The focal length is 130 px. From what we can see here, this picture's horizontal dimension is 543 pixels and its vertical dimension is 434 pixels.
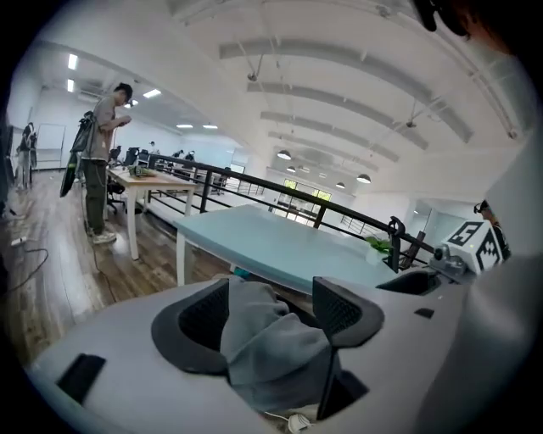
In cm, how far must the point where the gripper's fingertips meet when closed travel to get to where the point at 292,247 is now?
47.4

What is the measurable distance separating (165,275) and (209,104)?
345.0 centimetres

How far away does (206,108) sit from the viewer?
2.222 m

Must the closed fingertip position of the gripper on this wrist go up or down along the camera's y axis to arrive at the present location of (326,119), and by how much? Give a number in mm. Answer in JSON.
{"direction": "up", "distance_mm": 3185}

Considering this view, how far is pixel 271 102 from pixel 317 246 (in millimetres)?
4721

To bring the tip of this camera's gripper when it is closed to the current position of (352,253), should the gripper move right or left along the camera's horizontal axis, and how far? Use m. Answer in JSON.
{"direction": "right", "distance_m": 0.505}

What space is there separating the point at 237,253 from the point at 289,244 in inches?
11.00

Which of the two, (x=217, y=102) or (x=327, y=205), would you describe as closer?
(x=327, y=205)

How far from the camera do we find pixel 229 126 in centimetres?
320.6

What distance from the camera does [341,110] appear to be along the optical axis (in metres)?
2.694

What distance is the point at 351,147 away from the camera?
414.7 cm

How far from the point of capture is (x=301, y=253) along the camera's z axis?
0.535 m

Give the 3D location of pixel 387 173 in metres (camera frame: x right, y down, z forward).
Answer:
(4.790, -1.778, 4.094)

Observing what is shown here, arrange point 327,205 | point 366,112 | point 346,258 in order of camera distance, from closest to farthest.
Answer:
point 346,258 < point 327,205 < point 366,112

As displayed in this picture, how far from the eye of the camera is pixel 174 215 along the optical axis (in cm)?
179.3

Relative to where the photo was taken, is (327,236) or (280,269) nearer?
(280,269)

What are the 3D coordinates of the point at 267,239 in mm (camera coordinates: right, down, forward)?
(-19, 107, 577)

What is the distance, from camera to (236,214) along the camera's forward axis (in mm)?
779

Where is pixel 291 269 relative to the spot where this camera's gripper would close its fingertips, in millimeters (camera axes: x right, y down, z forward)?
(57, 122, 291)

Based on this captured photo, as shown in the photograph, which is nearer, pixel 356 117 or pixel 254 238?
pixel 254 238

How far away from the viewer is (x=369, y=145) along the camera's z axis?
353.8cm

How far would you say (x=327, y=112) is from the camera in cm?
301.4

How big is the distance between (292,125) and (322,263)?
16.999ft

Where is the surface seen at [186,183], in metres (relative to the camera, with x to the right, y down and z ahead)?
(-0.959, -0.367, 1.259)

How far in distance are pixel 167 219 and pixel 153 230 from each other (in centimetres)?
28.8

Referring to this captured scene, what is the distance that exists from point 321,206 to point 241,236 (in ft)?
3.170

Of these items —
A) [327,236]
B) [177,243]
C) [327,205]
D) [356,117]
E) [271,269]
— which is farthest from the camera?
[356,117]
